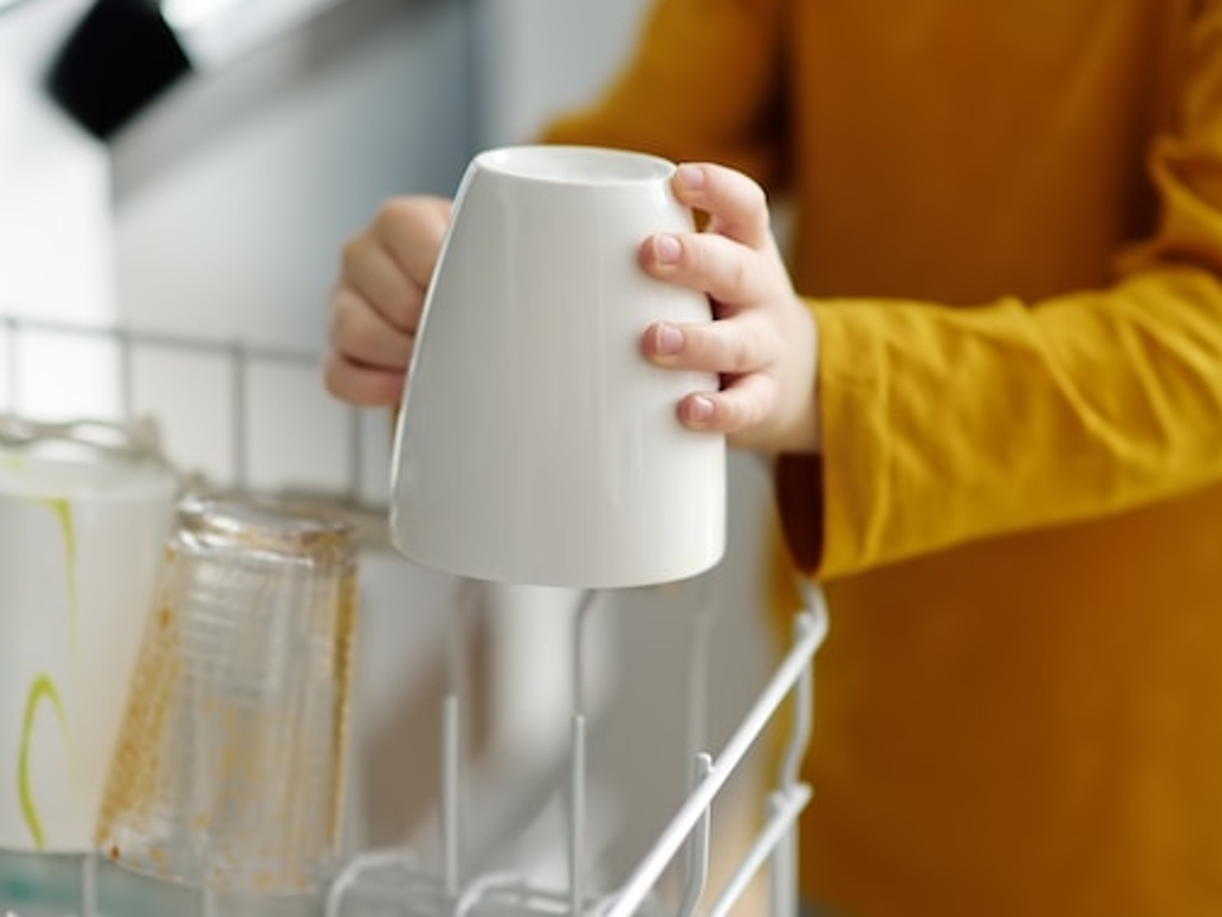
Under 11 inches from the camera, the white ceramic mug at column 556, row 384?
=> No.
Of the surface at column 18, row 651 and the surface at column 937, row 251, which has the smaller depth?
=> The surface at column 18, row 651.
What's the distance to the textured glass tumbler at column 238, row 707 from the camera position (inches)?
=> 29.7 inches.
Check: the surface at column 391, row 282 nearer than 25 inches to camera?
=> No.
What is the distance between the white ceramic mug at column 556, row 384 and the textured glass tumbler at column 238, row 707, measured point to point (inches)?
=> 5.2 inches.
